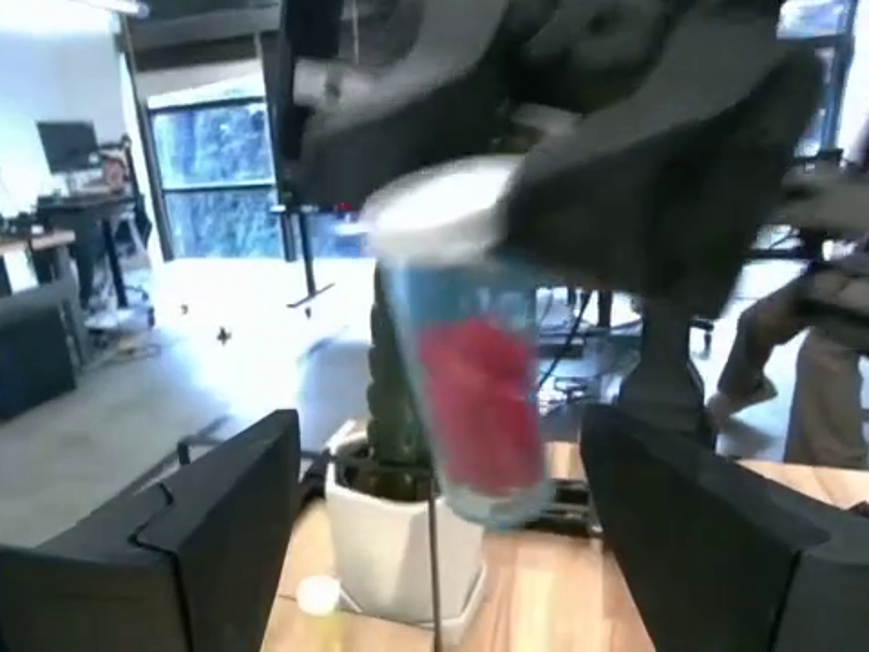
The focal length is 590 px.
* **Up/down (gripper camera) from the gripper axis to the white cap at (429, 218):** up
* **the white pot at (377, 526) vertical misalignment, end effector frame (cm; positive means up):** -22.4
* **side shift to align with the white cap at (429, 218) (cm; count right as positive):** -0.3
